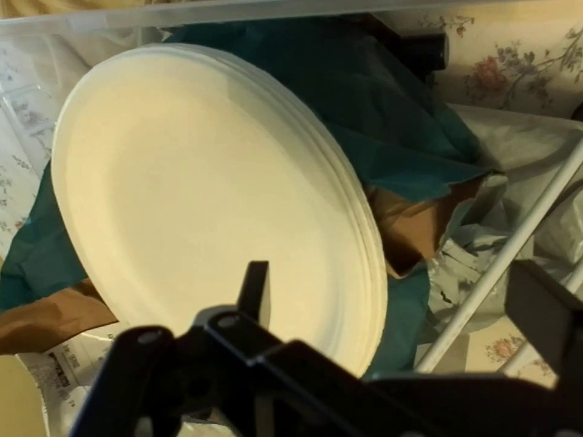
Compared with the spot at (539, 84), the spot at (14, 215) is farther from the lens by 42.8 centimetres.
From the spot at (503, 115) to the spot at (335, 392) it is 35.2 centimetres.
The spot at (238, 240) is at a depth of 29.3 centimetres.
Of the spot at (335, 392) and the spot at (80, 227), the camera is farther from the spot at (80, 227).
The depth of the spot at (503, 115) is 36.8 centimetres.
